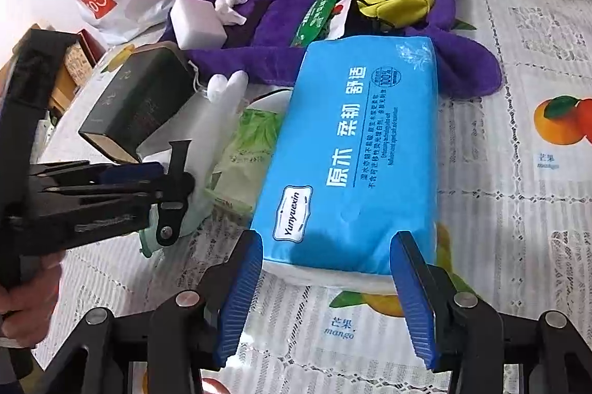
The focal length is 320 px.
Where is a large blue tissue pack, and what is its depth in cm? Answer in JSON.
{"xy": [352, 173], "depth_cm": 14.6}
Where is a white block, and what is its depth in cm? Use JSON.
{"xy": [197, 27], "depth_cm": 30.3}
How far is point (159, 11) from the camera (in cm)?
42.5
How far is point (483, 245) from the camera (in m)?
0.16
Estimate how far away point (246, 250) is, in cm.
9.7
